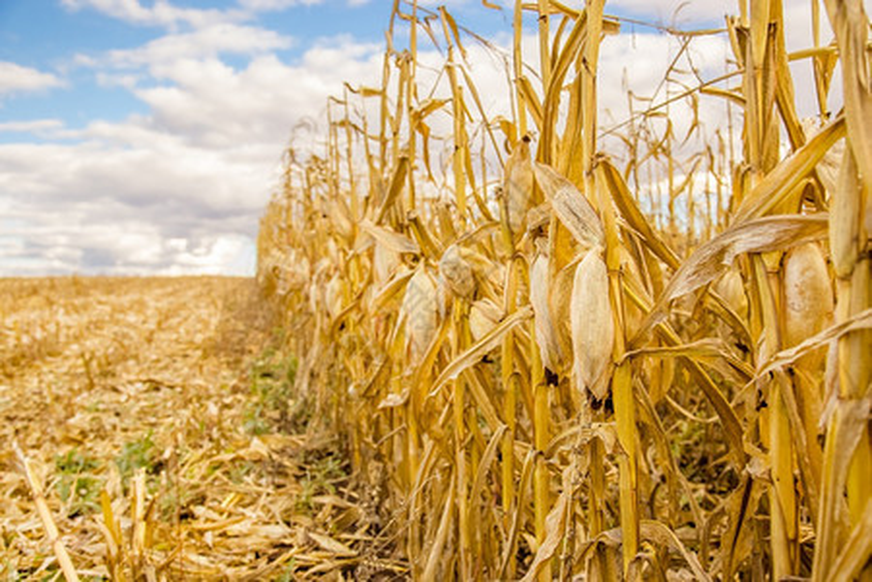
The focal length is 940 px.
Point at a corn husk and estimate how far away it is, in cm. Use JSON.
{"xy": [591, 326], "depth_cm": 140.4}
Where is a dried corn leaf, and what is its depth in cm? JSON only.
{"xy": [733, 249], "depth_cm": 130.3}
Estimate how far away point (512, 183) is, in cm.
174.7
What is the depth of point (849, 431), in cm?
112.2
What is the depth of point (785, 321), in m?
1.326
